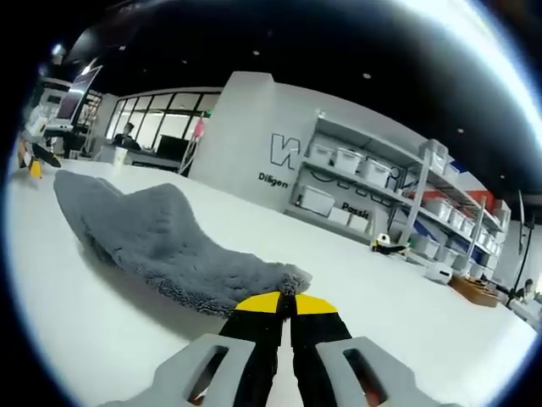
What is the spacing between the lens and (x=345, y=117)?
236.0 centimetres

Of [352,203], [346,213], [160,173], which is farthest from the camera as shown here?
[352,203]

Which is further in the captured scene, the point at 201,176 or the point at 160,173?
the point at 201,176

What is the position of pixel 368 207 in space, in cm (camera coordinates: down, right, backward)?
(-7.1, 128.8, -241.9)

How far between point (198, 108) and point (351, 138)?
3217 mm

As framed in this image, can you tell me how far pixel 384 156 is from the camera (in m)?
2.202

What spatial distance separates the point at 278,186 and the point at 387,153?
164.7cm

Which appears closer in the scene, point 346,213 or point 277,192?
point 346,213

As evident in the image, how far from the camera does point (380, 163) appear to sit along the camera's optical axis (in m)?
2.326

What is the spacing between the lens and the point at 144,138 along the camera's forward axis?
11.215 feet

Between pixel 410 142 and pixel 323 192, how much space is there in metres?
1.865

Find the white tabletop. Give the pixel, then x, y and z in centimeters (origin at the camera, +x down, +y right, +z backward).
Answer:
(406, 314), at (18.6, 22.9, -22.7)

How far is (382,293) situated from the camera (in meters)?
0.300

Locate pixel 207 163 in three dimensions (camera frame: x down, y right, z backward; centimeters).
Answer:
(-78.2, -118.3, -261.8)

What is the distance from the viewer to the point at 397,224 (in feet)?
7.576

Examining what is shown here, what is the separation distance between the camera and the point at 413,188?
224.3cm

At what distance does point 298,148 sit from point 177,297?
261.7 cm

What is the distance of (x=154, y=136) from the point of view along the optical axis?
132.60 inches
